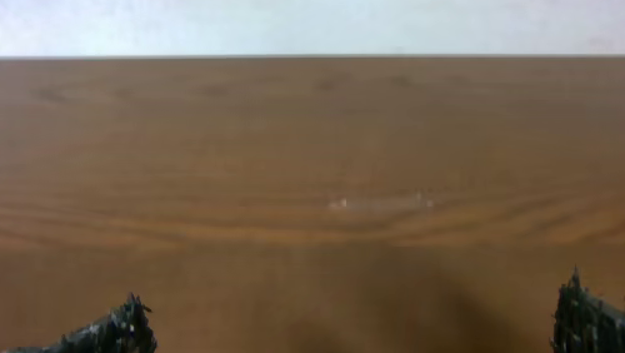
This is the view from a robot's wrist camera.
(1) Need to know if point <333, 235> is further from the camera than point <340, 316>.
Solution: Yep
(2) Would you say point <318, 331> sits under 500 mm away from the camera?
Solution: Yep
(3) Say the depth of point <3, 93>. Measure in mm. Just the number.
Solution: 522
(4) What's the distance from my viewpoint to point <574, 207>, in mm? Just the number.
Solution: 306
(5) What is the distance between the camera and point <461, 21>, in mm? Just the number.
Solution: 524
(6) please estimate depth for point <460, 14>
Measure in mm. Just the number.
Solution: 518
